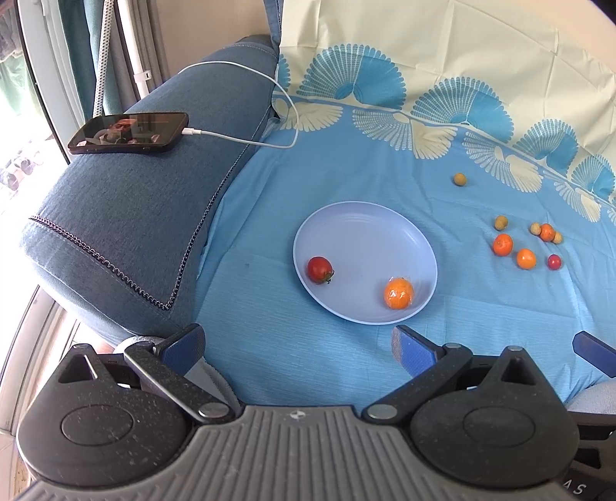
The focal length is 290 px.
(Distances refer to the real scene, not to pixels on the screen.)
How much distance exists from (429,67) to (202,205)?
59.1cm

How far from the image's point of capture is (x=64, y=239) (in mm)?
198

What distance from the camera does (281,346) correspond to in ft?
1.025

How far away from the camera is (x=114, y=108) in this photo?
0.622m

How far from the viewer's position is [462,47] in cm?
45.1

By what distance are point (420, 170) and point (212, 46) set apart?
2.528ft

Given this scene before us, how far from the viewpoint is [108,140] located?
26.5 centimetres

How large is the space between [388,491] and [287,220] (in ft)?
1.307

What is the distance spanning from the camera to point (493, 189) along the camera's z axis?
500 millimetres

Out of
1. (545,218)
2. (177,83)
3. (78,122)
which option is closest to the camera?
(177,83)

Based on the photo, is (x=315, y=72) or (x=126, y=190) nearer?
(x=126, y=190)

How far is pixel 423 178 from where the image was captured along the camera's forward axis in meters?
0.501

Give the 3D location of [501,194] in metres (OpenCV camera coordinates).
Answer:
(0.431, -0.137, 0.493)

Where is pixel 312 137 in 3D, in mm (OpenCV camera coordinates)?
(24, -250, 562)

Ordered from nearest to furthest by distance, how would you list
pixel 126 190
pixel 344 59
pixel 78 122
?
pixel 126 190 → pixel 344 59 → pixel 78 122

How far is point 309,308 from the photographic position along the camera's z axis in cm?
33.7

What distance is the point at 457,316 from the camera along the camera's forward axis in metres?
0.335

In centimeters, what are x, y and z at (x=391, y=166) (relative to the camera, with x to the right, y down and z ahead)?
(17.3, -17.3, 50.4)

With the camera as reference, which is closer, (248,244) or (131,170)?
(131,170)

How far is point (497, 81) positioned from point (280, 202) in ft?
2.047

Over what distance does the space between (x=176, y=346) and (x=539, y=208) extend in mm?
711

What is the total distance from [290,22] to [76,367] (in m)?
0.719

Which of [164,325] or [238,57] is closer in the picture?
[164,325]
